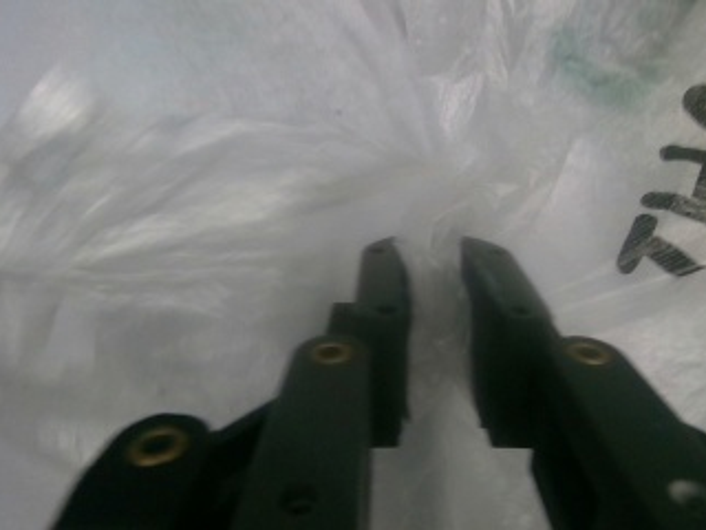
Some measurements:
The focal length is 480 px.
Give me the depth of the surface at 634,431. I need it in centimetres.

5.4cm.

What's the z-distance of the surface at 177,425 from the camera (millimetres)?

65mm.

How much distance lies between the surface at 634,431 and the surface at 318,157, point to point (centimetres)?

10.7cm.

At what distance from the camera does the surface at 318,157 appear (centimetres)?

13.8cm.

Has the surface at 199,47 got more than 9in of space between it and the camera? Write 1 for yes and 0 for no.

0

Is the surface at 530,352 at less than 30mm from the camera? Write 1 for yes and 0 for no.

0

